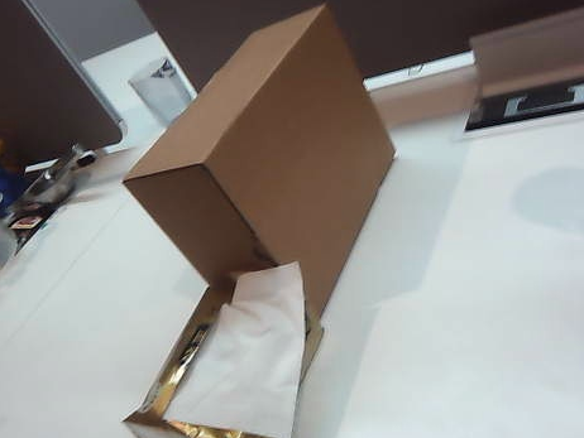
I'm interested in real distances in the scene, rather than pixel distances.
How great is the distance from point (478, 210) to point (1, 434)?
518mm

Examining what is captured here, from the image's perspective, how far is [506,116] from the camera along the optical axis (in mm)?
585

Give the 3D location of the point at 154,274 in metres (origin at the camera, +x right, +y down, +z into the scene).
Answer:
(-0.163, 0.066, 0.681)

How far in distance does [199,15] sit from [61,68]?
0.994ft

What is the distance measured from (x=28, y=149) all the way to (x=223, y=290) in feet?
2.588

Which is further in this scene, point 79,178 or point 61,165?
point 79,178

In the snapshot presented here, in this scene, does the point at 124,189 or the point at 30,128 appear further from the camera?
the point at 30,128

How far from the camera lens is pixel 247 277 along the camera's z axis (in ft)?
1.462

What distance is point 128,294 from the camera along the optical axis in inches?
26.64

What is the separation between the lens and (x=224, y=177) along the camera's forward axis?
1.306ft

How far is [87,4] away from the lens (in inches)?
93.27

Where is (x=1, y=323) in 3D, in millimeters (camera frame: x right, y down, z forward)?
(-397, 144, 782)

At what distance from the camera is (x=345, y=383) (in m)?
0.419

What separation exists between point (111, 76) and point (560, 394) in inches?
58.28

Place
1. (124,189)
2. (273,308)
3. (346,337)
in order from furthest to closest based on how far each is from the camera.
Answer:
(124,189) > (346,337) > (273,308)

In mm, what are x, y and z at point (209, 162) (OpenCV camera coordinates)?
(-56, -38, 389)

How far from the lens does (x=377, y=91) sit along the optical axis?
77.0cm

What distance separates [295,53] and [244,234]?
16.0 centimetres

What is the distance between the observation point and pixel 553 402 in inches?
13.24

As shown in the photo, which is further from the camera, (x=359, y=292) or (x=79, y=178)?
(x=79, y=178)

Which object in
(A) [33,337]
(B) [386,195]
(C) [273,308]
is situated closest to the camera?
(C) [273,308]

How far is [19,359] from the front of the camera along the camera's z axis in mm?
684

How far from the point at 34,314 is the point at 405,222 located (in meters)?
0.513
